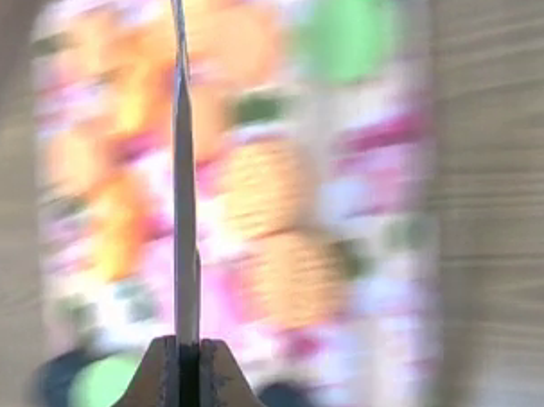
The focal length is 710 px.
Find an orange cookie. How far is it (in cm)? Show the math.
Position in the image: (263, 185)
Edge pixels: (222, 195), (307, 181)
Span in pixels = sqrt((307 - 222)**2 + (195 - 181)**2) = 86 px
Physical span ~ 4.6 cm
Depth = focal length * physical span / span in pixels = 710 * 4.6 / 86 = 38.0 cm
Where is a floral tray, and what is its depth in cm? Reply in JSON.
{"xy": [306, 11], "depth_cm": 36.2}
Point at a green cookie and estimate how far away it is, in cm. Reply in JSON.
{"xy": [103, 382], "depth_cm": 41.7}
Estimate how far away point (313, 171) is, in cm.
35.6
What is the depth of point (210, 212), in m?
0.380
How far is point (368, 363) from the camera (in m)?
0.335
